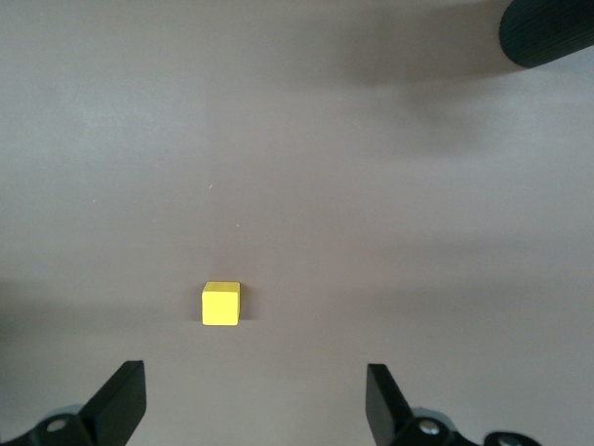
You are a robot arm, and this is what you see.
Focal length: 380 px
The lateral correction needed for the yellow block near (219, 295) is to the left.
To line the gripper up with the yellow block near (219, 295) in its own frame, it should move 7.5 centimeters to the left and 6.5 centimeters down.
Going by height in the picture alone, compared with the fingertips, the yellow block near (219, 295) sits higher.
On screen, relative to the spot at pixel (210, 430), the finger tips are higher.
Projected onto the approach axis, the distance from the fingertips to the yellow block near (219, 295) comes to 35.8 centimeters.
